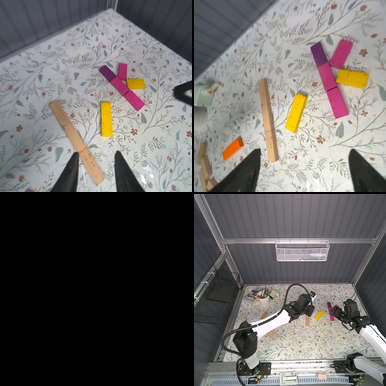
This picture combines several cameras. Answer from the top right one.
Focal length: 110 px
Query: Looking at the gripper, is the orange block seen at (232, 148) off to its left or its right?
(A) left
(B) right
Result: (A) left
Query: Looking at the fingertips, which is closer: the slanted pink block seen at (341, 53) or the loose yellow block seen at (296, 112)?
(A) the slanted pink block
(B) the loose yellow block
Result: (B) the loose yellow block
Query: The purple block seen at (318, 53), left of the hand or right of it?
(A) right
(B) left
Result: (A) right
